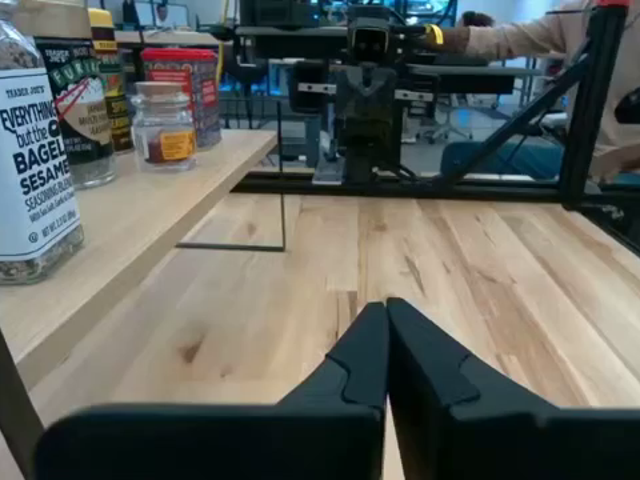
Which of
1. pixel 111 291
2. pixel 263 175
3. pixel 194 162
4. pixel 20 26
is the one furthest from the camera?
pixel 263 175

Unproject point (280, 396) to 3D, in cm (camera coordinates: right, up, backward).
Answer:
(-3.0, -12.1, -33.5)

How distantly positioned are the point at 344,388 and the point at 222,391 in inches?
12.04

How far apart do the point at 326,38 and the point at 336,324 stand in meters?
1.010

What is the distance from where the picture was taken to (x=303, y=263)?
546 mm

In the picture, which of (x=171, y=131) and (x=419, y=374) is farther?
(x=171, y=131)

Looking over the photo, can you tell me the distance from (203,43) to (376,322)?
15.48 inches

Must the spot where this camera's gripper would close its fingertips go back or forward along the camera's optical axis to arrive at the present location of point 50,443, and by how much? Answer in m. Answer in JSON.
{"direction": "back", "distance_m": 0.072}

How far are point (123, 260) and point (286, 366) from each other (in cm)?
20.6

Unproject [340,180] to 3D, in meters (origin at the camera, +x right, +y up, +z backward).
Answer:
(0.040, 0.110, -0.802)

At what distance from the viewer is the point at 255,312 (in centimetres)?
44.4

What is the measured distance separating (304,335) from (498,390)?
35.9 cm

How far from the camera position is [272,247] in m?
0.593

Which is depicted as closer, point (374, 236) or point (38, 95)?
point (38, 95)

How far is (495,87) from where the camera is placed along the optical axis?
1271 millimetres

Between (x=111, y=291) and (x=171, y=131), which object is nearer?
(x=111, y=291)

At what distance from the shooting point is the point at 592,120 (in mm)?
677

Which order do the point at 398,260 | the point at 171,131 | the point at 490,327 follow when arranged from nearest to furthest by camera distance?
the point at 171,131
the point at 490,327
the point at 398,260

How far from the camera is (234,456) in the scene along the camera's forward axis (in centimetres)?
3.6

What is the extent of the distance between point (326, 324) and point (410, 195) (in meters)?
0.441

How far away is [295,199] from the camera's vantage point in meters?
0.774

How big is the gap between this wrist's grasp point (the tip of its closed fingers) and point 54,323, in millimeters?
116

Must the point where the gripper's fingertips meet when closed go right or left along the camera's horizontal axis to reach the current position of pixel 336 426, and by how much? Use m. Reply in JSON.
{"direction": "left", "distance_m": 0.017}

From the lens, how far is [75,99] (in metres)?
0.264

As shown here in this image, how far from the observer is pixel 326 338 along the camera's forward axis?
405 millimetres

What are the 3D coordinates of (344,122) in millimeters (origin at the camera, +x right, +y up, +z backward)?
(41, 192, -703)

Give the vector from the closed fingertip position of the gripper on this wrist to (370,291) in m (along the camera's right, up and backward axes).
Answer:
(0.039, -0.037, -0.374)
